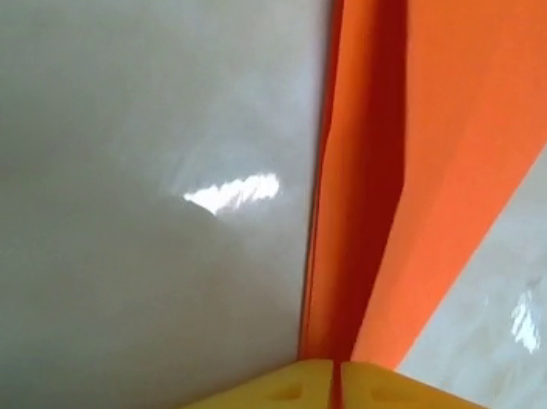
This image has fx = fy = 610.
Give me the depth of the point at (x=439, y=59). Report lengths in cm. Number only.
Answer: 8.9
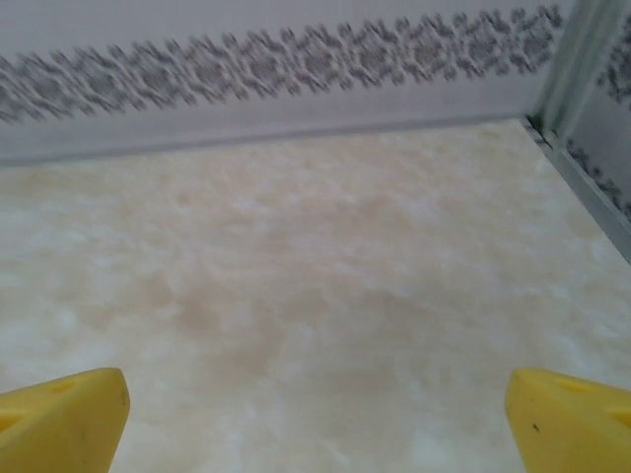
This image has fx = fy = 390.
Give me the depth of the point at (x=268, y=398). Report lengths in cm. Number only.
Answer: 24.3
